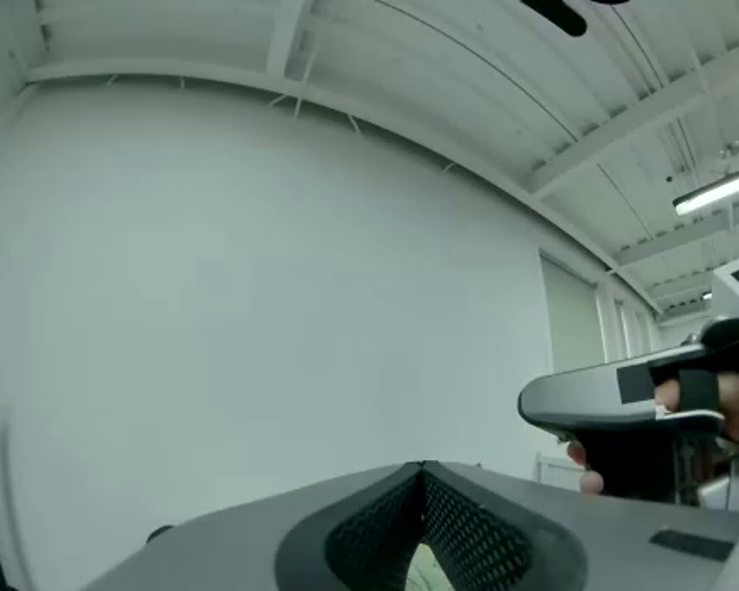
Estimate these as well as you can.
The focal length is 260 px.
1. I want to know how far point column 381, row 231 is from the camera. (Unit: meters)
Point column 381, row 231 sits about 1.315 meters away.
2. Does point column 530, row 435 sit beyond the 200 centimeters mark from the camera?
no
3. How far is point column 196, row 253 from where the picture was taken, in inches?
That's 38.2 inches.
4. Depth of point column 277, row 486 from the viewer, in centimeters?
About 78.7 centimeters.
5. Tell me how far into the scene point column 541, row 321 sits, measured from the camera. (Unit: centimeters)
I'd estimate 157.7 centimeters.
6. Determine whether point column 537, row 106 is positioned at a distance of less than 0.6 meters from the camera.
no
